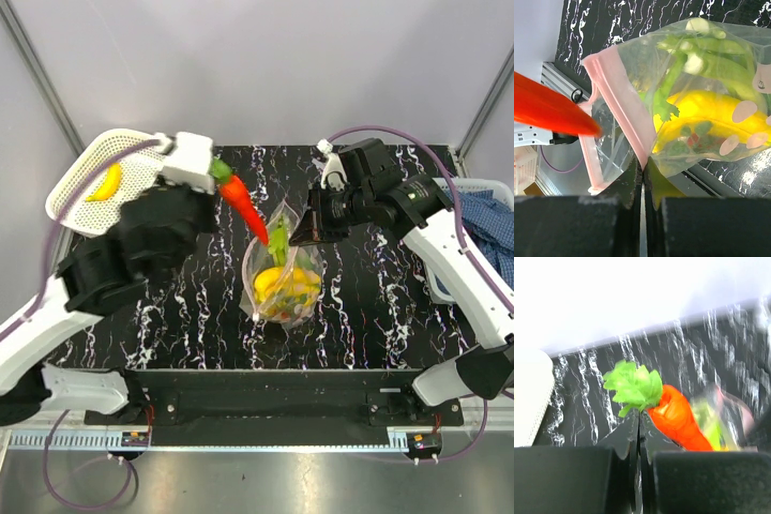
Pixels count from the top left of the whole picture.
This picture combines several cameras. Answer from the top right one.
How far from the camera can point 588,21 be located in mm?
569

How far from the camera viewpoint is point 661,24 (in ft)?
1.44

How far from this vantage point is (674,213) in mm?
33

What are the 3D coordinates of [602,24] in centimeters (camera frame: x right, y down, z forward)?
(-10.4, -26.7, 54.1)

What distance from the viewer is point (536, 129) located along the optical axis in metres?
0.48

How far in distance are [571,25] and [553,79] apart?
7.93 inches

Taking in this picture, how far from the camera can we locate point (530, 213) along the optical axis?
33 millimetres

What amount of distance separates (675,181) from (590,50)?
0.42m

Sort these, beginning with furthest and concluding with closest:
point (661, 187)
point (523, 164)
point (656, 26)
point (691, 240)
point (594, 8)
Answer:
1. point (523, 164)
2. point (594, 8)
3. point (656, 26)
4. point (661, 187)
5. point (691, 240)

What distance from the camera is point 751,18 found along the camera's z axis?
337 mm

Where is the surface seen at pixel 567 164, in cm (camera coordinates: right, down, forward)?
(-27.9, 13.3, 78.6)

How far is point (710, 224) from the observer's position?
0.102 ft

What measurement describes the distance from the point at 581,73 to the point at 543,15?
0.739 ft

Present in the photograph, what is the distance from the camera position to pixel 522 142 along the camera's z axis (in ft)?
1.54

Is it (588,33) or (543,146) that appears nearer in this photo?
(588,33)

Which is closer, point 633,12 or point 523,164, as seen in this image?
point 633,12

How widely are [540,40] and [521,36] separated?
64 mm
